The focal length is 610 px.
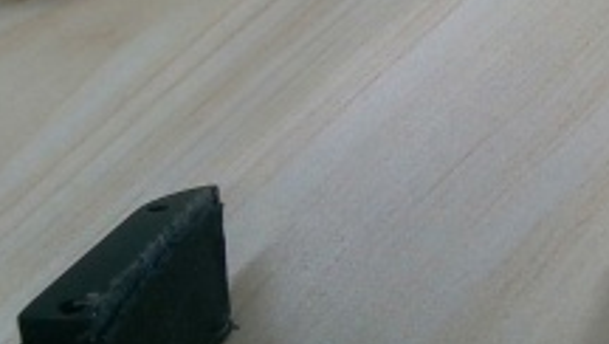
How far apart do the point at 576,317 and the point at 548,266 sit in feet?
0.033

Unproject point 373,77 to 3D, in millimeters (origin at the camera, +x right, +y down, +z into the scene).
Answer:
(15, -20, 129)

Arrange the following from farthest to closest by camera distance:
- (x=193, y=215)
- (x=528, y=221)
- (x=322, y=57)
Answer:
(x=322, y=57)
(x=528, y=221)
(x=193, y=215)

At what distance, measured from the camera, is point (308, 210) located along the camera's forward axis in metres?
0.117

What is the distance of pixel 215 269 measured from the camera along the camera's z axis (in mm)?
90

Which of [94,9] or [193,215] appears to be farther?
[94,9]

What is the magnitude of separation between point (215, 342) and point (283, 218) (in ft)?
0.090

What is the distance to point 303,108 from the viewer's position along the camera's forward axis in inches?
5.03

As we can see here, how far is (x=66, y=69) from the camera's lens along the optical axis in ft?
0.466

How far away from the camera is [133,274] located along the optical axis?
0.226 feet

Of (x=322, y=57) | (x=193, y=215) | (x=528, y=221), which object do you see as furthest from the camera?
(x=322, y=57)

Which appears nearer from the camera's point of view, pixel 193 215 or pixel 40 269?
pixel 193 215

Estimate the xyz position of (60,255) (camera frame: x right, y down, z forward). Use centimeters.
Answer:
(-4.4, 1.5, 12.1)

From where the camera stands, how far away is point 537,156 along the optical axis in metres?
0.114

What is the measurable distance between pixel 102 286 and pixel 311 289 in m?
0.049

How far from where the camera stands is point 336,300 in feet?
0.353

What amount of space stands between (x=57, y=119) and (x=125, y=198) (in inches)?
1.00

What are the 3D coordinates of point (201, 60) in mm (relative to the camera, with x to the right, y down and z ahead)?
(-21, -24, 138)

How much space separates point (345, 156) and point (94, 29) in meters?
0.066

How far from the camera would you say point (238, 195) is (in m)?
0.121

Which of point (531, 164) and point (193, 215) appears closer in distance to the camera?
point (193, 215)

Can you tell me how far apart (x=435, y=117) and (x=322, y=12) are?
0.123 ft

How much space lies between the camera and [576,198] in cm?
10.9
